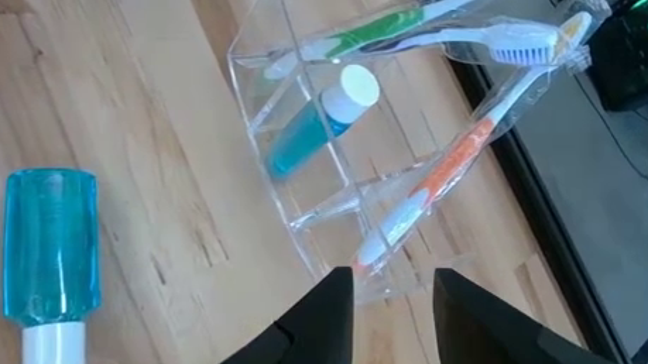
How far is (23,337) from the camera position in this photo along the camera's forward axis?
0.192 meters

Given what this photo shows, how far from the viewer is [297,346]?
0.214ft

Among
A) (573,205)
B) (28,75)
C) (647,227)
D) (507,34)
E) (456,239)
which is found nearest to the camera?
(507,34)

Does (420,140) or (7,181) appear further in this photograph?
(420,140)

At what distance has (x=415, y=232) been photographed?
1.102ft

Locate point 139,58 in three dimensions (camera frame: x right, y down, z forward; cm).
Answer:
(-10.8, -7.2, 28.0)

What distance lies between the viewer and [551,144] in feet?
6.709

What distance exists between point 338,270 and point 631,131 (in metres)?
3.001

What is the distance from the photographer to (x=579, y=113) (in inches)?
90.24

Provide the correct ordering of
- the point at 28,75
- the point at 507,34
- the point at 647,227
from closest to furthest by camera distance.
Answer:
the point at 507,34 < the point at 28,75 < the point at 647,227

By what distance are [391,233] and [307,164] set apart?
86mm

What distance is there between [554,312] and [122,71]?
375mm

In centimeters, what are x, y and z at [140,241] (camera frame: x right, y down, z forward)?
(-9.5, 3.1, 24.1)

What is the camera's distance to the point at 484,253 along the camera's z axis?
0.363 meters

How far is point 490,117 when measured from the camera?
235 mm

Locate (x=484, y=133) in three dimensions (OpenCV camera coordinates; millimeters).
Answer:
(84, -25, 237)

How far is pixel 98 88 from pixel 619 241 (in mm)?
2348

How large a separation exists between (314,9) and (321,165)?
0.444 ft

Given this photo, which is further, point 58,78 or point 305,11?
point 305,11

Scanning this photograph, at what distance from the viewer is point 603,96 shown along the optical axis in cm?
253.2

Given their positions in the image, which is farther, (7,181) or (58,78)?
(58,78)

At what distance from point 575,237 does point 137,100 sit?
2004mm

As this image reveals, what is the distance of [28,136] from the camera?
0.235 m
